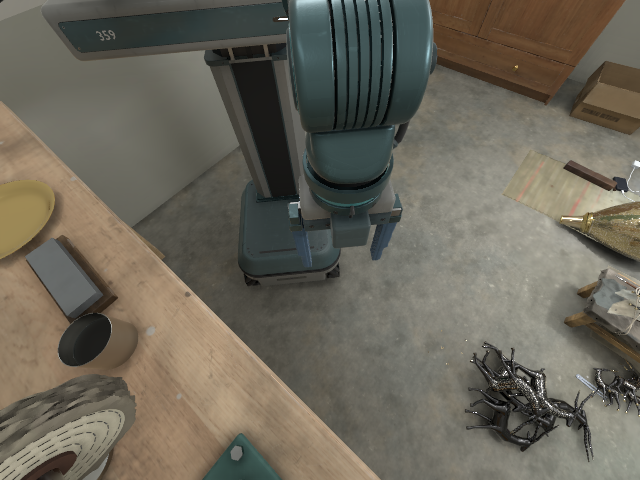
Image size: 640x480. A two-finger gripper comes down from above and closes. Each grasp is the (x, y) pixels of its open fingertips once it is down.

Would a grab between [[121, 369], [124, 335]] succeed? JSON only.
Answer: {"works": false, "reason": "finger_hits_object"}

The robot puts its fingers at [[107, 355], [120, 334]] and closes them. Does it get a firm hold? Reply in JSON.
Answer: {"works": false, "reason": "too_narrow"}

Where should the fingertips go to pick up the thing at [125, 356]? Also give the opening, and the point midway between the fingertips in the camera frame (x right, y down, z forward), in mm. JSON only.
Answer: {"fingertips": [[97, 377], [129, 315]], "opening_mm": 89, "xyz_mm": [-306, 156, 404]}

